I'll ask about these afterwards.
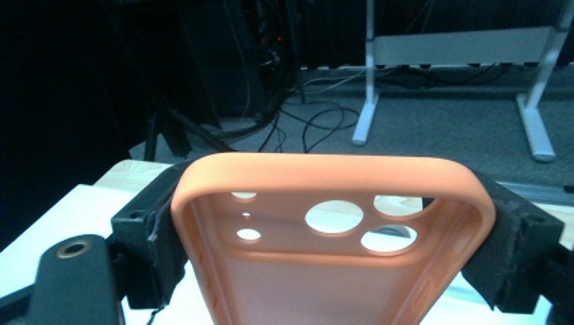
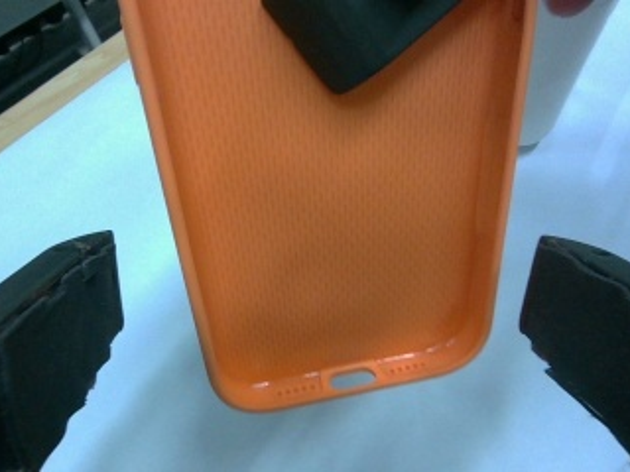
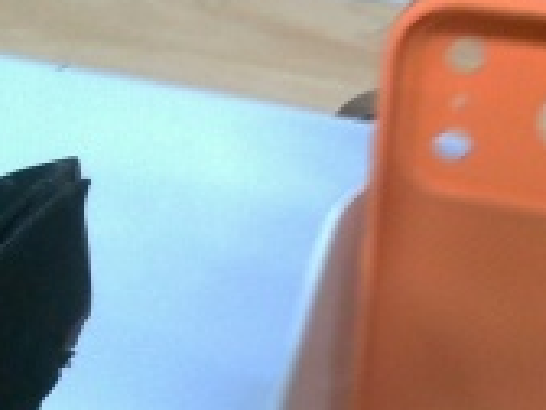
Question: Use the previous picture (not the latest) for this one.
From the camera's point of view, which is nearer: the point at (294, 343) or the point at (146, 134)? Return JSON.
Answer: {"result": "point at (294, 343)"}

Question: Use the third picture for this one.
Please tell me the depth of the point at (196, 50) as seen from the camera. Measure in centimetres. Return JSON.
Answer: {"result_cm": 36}

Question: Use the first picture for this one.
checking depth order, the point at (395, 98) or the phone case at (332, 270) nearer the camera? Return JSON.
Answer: {"result": "phone case at (332, 270)"}

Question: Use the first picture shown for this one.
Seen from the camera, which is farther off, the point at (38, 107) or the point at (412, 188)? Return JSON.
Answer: {"result": "point at (38, 107)"}

